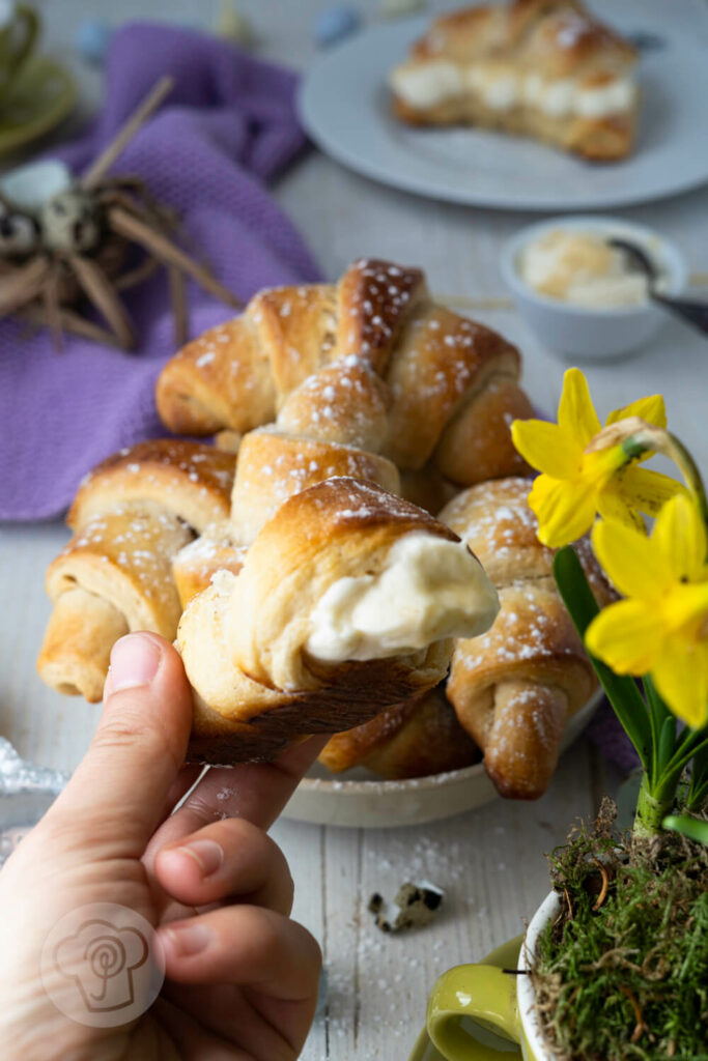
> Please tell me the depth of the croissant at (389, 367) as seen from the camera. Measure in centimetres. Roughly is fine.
54 cm
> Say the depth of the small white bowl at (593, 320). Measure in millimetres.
685 mm
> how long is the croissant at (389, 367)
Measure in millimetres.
121 mm
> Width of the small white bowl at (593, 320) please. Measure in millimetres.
75 mm
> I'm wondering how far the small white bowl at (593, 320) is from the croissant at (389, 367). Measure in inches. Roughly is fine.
7 in
